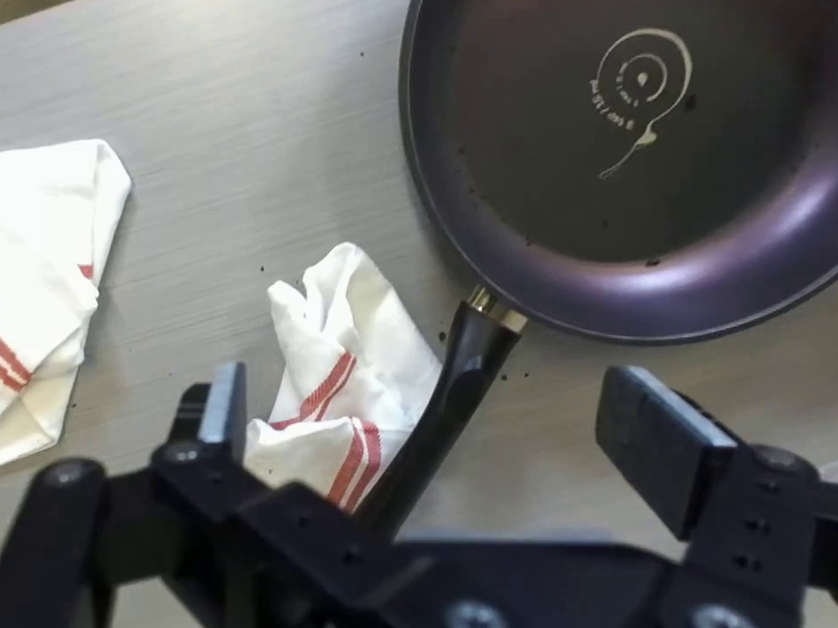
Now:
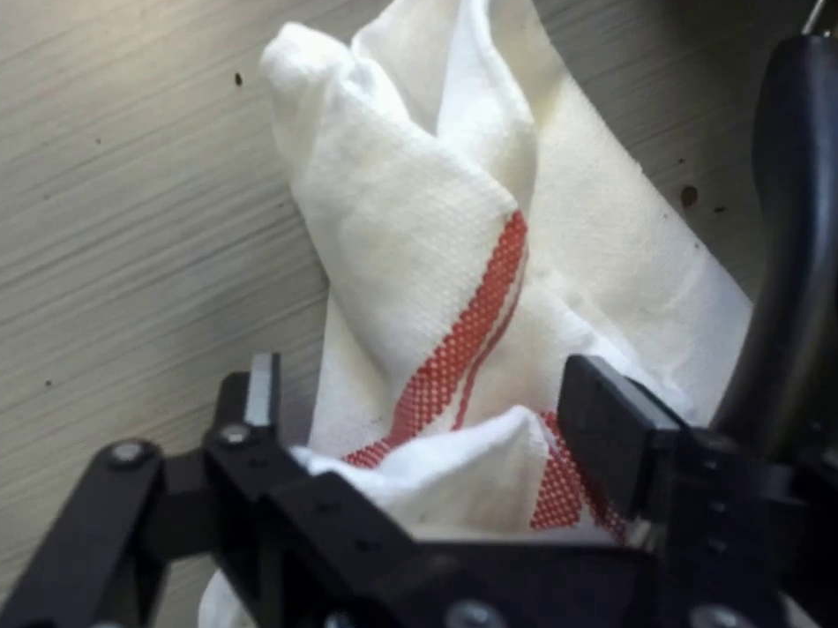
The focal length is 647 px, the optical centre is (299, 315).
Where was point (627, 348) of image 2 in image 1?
[398, 396]
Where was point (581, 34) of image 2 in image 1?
[402, 269]
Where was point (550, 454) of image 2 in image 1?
[355, 434]
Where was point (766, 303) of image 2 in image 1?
[428, 393]
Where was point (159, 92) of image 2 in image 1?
[231, 269]
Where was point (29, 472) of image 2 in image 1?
[159, 407]
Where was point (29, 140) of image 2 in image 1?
[178, 281]
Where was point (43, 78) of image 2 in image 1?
[187, 259]
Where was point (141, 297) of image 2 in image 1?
[213, 345]
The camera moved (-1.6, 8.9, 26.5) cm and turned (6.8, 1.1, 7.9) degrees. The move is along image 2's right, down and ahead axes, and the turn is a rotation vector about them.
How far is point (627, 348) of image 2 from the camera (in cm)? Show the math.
In image 1: (398, 396)
Lens distortion: small
Corrected for the turn = (398, 396) rotated by (-6.8, -1.1, -7.9) degrees = (403, 461)
Disparity in x = 403 - 627 = -224 px
Pixels from centre = 403 - 299 = 104 px
Depth = (focal length * move right - pixels from centre * move ahead) / disparity = (647 * (-1.6) - 104 * 26.5) / (-224) = (-1035.2 - 2756) / (-224) = -3791.2 / (-224) = 16.9 cm
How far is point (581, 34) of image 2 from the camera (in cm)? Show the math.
In image 1: (402, 269)
Lens distortion: small
Corrected for the turn = (402, 269) rotated by (-6.8, -1.1, -7.9) degrees = (387, 333)
Disparity in y = 333 - 34 = 299 px
Pixels from centre = 333 - 315 = 18 px
Depth = (focal length * move down - pixels from centre * move ahead) / disparity = (647 * 8.9 - 18 * 26.5) / 299 = (5758.3 - 477) / 299 = 5281.3 / 299 = 17.7 cm
